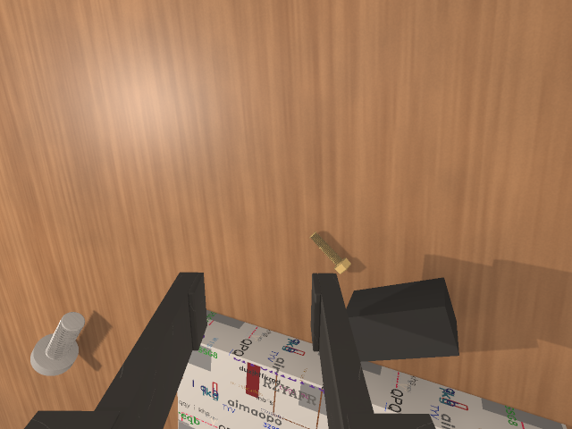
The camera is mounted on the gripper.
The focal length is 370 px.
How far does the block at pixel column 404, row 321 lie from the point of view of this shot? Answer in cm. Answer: about 15.7 centimetres
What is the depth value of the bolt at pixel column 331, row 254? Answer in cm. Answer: about 18.4 centimetres
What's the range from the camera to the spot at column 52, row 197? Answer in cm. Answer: about 25.6 centimetres
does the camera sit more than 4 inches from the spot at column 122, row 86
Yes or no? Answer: yes
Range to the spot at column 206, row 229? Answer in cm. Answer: about 21.5 centimetres
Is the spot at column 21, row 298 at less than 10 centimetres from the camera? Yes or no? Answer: no
